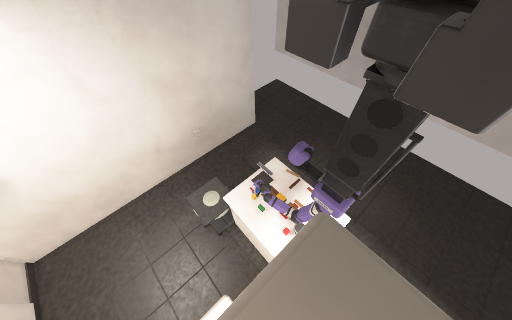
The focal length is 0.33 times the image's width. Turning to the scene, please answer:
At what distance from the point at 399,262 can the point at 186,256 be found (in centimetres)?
250.7

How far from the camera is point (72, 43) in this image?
141.2cm

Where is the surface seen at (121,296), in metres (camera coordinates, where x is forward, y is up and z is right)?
(2.039, -1.487, -1.465)

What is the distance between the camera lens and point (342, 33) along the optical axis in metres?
0.18

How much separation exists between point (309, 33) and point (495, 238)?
12.270ft

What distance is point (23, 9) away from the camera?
1.19 m

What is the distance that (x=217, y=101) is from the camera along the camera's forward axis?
2.69m

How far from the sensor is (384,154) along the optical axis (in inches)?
20.83

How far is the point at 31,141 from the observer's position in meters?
1.59

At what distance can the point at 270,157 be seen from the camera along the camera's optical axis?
3.12 metres

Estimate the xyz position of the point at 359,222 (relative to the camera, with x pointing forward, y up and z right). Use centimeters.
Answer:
(245.4, -82.0, 135.7)

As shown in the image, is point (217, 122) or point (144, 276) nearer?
point (144, 276)

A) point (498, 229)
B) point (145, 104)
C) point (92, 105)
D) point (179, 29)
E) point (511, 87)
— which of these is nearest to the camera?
point (511, 87)

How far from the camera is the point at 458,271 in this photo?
2.11 meters

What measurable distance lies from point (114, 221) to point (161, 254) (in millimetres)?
866

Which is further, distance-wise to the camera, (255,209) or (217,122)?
(217,122)

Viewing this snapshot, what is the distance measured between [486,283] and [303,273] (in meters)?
3.23

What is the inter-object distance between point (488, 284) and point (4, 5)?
4.74 meters

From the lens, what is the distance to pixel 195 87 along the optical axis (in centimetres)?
232.5

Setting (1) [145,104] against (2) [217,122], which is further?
(2) [217,122]

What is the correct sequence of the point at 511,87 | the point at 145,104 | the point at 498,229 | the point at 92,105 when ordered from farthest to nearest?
the point at 498,229
the point at 145,104
the point at 92,105
the point at 511,87

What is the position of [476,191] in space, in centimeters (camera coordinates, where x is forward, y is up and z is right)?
(267.8, -45.1, 315.5)

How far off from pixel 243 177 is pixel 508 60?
2825 mm
